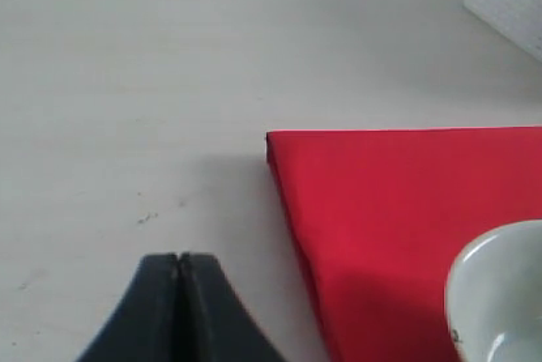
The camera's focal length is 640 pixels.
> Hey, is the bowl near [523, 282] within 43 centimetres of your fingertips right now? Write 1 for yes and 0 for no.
1
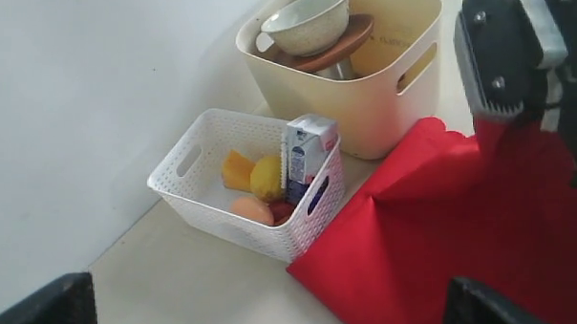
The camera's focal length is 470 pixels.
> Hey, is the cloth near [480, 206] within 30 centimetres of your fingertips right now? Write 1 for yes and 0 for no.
0
